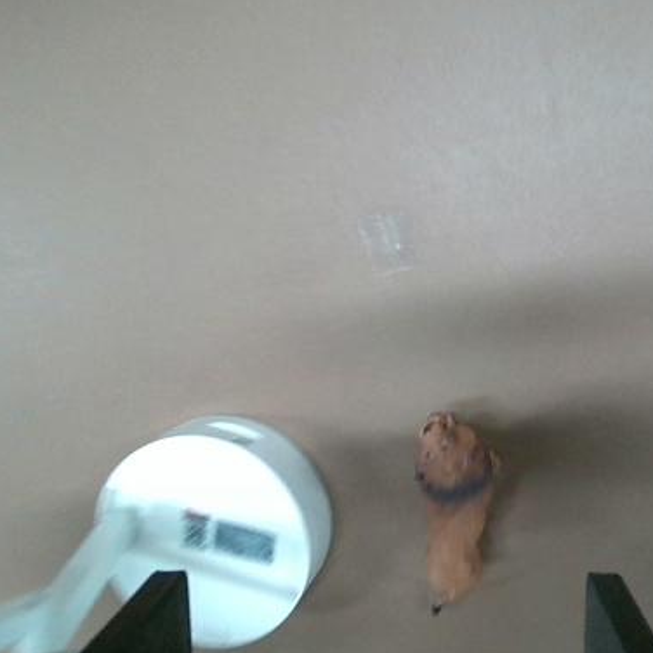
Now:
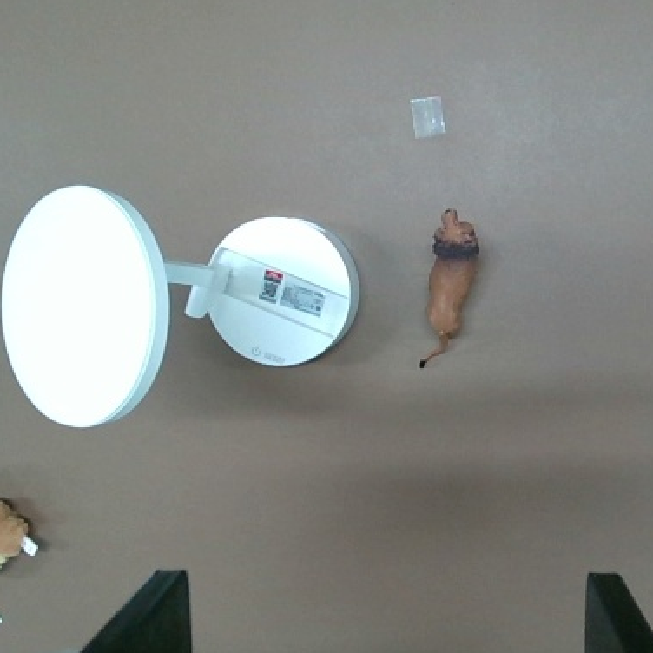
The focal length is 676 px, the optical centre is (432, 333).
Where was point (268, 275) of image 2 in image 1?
[188, 514]
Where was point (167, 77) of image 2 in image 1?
[10, 236]
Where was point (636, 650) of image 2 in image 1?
on the gripper
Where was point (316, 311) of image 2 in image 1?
[267, 558]
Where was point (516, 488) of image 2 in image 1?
out of view
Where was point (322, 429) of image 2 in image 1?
out of view
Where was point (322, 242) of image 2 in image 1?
[252, 465]
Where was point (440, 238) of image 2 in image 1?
[423, 474]
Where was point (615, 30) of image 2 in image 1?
out of view
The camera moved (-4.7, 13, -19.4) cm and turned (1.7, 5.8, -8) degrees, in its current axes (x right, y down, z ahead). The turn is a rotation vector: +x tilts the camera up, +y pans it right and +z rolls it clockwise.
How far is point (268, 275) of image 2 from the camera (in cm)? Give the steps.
Match in image 1: (188, 514)
Lens distortion: small
With the camera's turn undone = (188, 514) rotated by (-1.7, -5.8, 8) degrees = (79, 502)
Shift in y = 502 - 275 = 227 px
Pixels from centre = 502 - 333 = 169 px
Depth = (focal length × move down - pixels from centre × move ahead) / shift = (676 × 13 - 169 × (-19.4)) / 227 = (8788 - (-3278.6)) / 227 = 12066.6 / 227 = 53.2 cm
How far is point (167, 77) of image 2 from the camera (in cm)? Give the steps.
Match in image 1: (10, 236)
Lens distortion: small
With the camera's turn undone = (10, 236) rotated by (-1.7, -5.8, 8) degrees = (-71, 184)
Shift in x = -71 - 167 = -238 px
Pixels from centre = -71 - 432 = -503 px
Depth = (focal length × move right - pixels from centre × move ahead) / shift = (676 × (-4.7) - (-503) × (-19.4)) / (-238) = (-3177.2 - 9758.2) / (-238) = -12935.4 / (-238) = 54.4 cm
